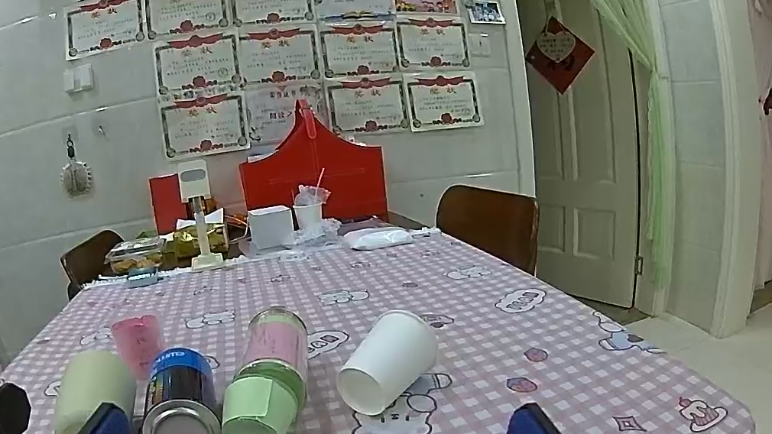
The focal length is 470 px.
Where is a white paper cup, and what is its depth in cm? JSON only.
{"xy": [397, 351], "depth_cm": 41.2}
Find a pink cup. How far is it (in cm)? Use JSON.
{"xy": [138, 338], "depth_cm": 50.9}
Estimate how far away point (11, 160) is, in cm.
133.3
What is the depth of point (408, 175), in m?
1.587
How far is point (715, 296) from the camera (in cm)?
166.1
